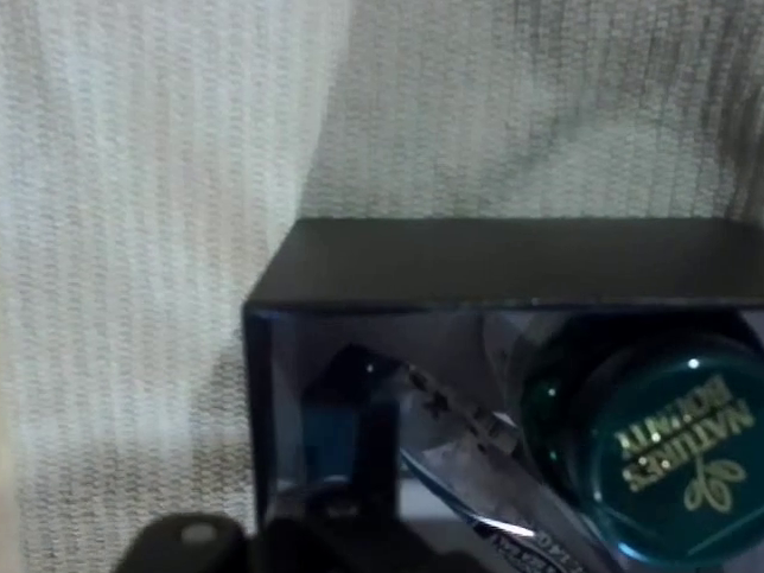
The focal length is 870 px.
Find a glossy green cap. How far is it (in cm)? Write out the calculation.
Location: (689, 451)
Edges: (645, 359), (739, 552)
Size in the image = √((739 − 645)² + (552 − 359)²) = 215 px
Real size ≈ 3.7 cm
Distance from the camera = focal length × real size ÷ size in the image = 870 × 3.7 ÷ 215 = 15.0 cm
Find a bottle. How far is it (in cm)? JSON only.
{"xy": [651, 406], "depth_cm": 14.1}
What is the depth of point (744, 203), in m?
0.235
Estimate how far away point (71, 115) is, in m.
0.219
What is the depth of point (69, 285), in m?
0.232
